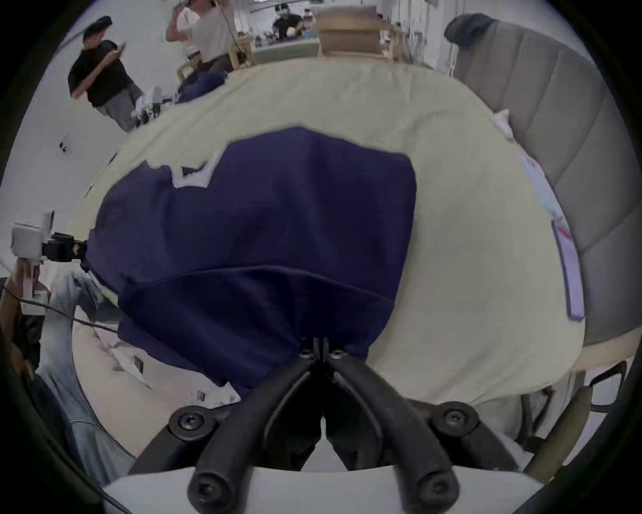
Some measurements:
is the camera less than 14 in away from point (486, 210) Yes.
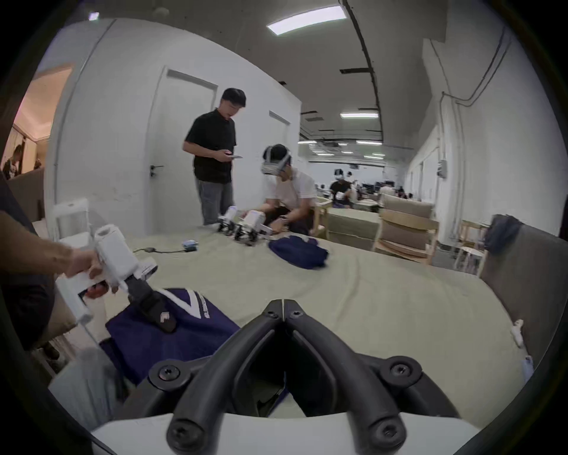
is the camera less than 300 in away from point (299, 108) Yes.
